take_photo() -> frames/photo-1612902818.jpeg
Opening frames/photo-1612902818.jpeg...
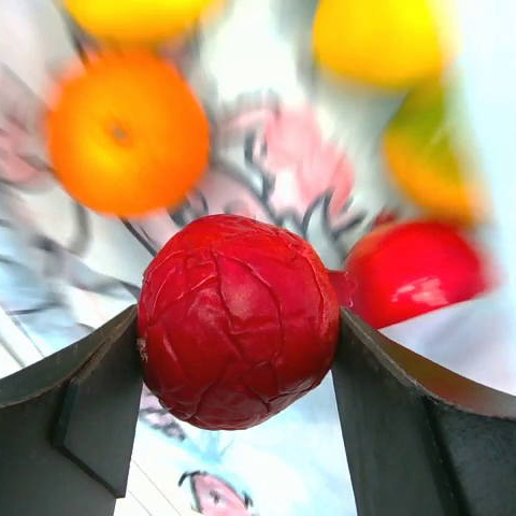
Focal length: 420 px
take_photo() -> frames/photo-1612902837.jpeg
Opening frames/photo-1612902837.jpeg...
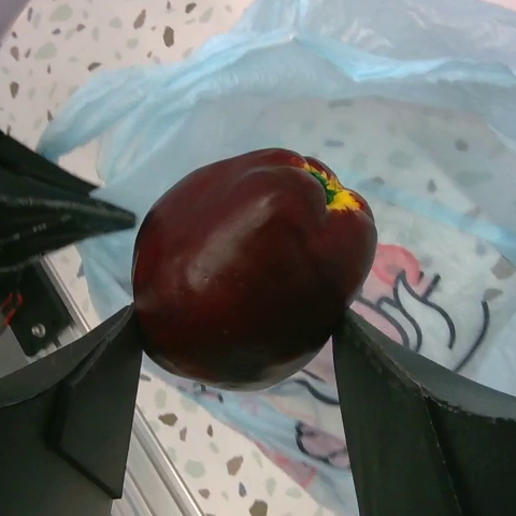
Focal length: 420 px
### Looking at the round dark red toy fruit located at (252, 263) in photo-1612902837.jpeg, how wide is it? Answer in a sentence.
My estimate is 6.8cm.

